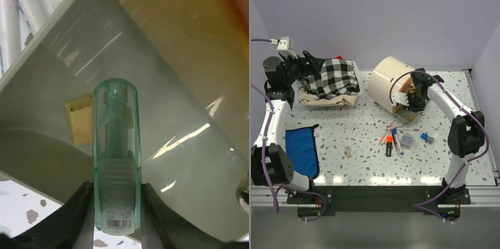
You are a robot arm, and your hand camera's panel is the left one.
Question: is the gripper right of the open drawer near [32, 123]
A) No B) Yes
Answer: B

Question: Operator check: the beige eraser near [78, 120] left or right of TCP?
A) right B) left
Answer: B

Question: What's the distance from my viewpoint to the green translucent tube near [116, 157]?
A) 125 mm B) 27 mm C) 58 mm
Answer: A

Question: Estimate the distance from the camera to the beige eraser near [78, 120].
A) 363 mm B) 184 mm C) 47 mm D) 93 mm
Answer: B

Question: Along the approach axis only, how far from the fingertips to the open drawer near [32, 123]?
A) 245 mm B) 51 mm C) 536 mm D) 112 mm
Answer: B

